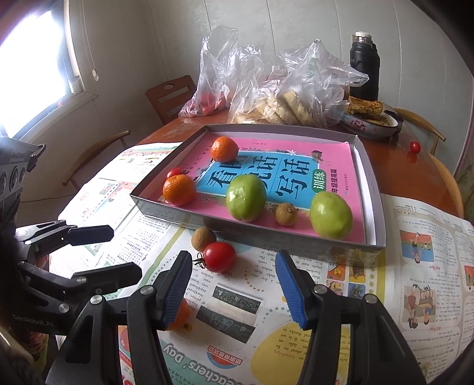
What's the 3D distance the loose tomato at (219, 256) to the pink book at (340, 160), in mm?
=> About 233 millimeters
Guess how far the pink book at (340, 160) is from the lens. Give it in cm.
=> About 24.6 centimeters
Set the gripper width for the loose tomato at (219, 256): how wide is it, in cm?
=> About 3.1 centimeters
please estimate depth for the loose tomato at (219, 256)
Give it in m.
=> About 0.157 meters
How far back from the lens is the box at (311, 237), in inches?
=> About 5.4 inches
